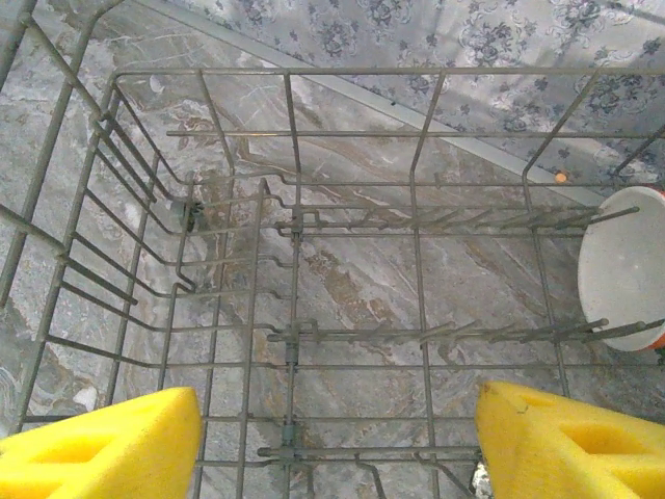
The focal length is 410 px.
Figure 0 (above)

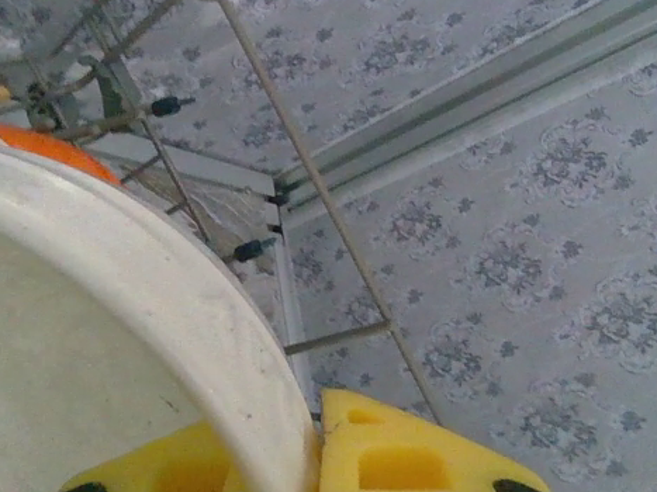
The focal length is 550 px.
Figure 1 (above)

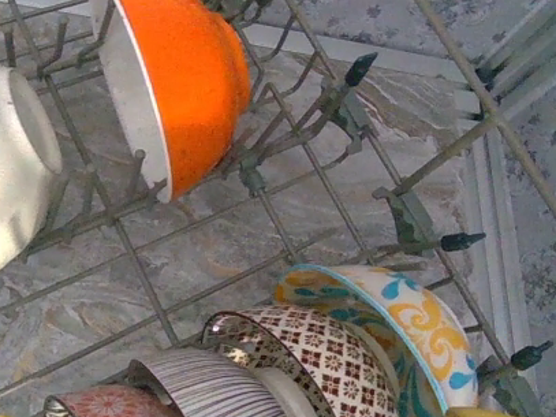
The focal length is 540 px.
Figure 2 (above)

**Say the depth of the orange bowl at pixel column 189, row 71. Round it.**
Roughly 22 centimeters

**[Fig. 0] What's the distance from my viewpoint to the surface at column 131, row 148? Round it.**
Roughly 30 centimeters

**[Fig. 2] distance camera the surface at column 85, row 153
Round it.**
Roughly 32 centimeters

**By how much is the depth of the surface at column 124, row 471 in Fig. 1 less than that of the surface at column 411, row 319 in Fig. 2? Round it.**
15 centimeters

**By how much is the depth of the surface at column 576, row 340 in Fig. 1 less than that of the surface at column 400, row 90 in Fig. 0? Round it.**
10 centimeters

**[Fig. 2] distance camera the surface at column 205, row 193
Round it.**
Roughly 36 centimeters

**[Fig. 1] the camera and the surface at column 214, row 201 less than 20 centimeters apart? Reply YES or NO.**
NO

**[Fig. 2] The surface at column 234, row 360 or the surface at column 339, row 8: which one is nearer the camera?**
The surface at column 234, row 360

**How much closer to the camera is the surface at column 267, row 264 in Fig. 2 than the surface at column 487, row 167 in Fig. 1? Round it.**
8 centimeters

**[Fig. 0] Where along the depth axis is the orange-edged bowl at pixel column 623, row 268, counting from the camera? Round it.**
Roughly 31 centimeters

